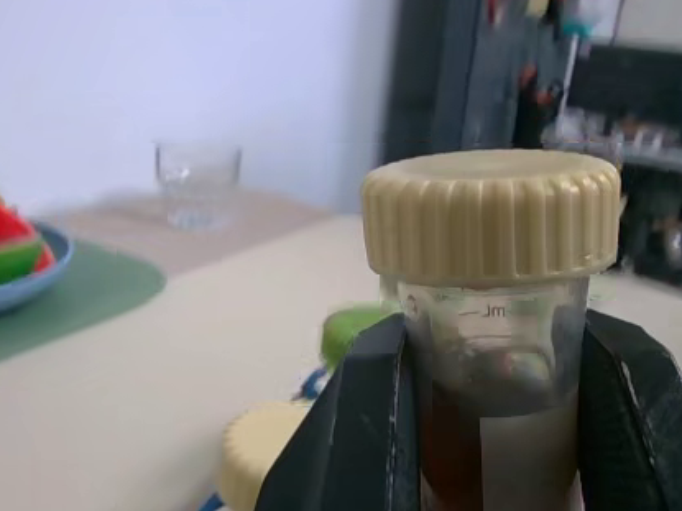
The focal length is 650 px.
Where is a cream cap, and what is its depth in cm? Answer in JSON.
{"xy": [462, 217], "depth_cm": 7.3}
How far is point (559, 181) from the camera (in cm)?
7.3
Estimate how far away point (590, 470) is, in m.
0.081
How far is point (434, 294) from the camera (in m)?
0.079
